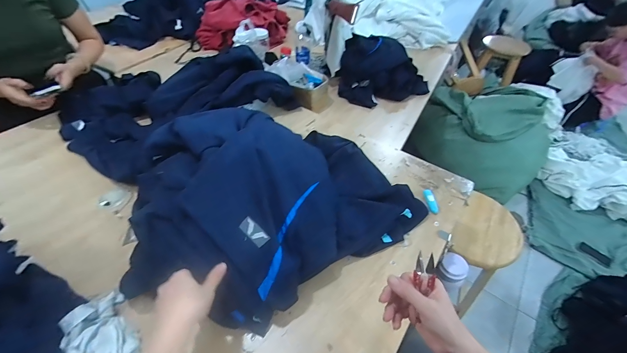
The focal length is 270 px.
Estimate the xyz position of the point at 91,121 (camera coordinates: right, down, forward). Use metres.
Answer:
(-0.651, -0.162, 0.799)

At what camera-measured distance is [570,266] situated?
1318 millimetres

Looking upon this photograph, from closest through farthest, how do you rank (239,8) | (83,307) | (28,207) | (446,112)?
(83,307)
(28,207)
(239,8)
(446,112)

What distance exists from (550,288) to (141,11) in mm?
2366

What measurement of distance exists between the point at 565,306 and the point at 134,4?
2.45m

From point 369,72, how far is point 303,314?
85.2cm

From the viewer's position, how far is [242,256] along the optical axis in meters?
0.46

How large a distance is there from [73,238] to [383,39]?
113.4 centimetres

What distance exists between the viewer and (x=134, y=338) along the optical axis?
0.45 metres

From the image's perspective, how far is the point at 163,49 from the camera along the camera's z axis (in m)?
1.27

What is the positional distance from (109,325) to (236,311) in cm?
20.9

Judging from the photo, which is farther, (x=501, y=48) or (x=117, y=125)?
(x=501, y=48)

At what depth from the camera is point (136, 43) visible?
4.182 ft

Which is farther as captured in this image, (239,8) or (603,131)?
(603,131)

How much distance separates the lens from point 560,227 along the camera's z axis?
1486mm

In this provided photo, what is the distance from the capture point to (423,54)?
137.4 centimetres

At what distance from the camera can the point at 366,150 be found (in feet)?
2.63

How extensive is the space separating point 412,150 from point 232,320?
141.9cm

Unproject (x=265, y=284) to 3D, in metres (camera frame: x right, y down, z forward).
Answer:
(-0.079, 0.178, 0.448)

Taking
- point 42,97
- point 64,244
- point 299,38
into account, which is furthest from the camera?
point 299,38

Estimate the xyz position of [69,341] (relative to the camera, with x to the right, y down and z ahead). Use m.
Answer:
(-0.383, 0.259, 0.427)

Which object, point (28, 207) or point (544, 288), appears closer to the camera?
point (28, 207)

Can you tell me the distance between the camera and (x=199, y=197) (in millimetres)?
461
